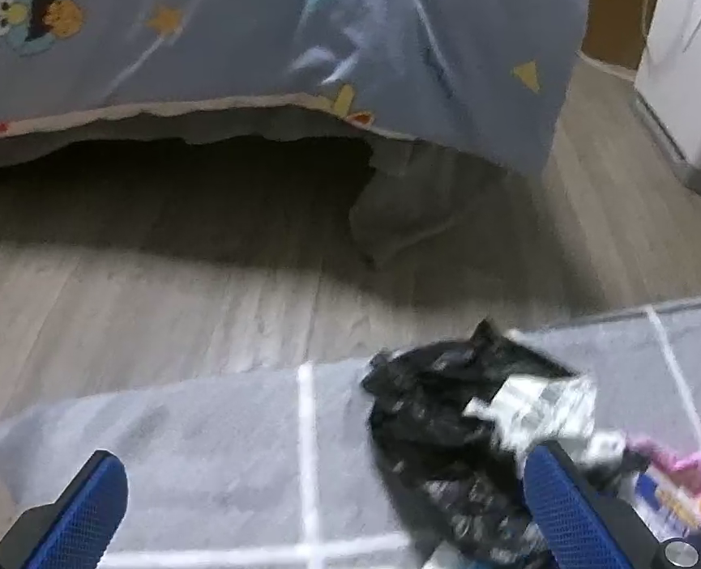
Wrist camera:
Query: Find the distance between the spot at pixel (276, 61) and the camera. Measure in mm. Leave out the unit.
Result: 498
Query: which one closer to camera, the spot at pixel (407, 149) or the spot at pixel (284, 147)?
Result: spot at pixel (407, 149)
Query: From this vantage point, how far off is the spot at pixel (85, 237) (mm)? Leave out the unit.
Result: 682
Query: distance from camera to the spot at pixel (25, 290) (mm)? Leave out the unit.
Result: 611
